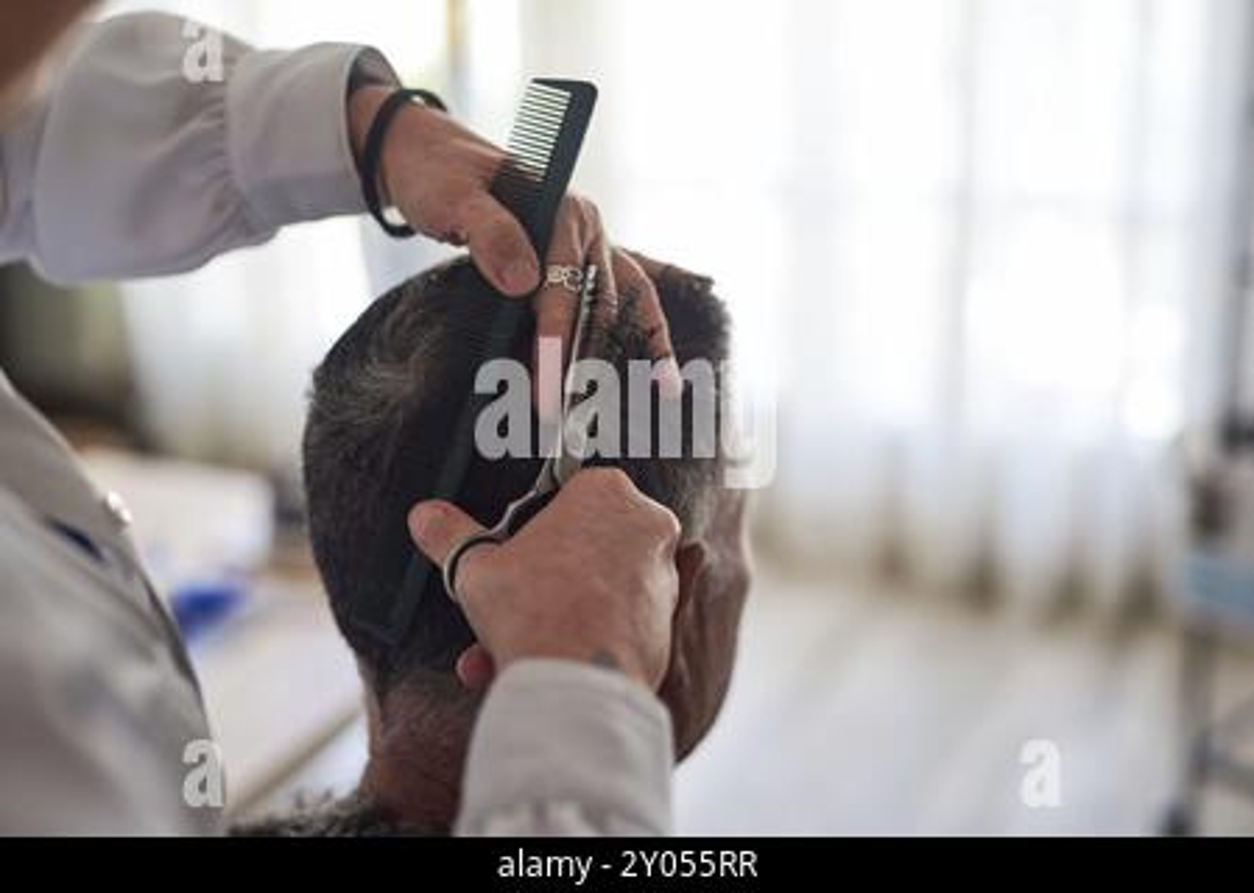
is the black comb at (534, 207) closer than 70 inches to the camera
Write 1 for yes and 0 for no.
1

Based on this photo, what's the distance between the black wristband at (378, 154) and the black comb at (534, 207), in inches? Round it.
3 inches.

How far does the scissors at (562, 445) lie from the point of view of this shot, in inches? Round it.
32 inches.

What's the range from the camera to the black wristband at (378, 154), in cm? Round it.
88 centimetres.

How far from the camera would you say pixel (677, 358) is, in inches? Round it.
35 inches.

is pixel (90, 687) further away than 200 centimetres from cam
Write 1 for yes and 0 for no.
0

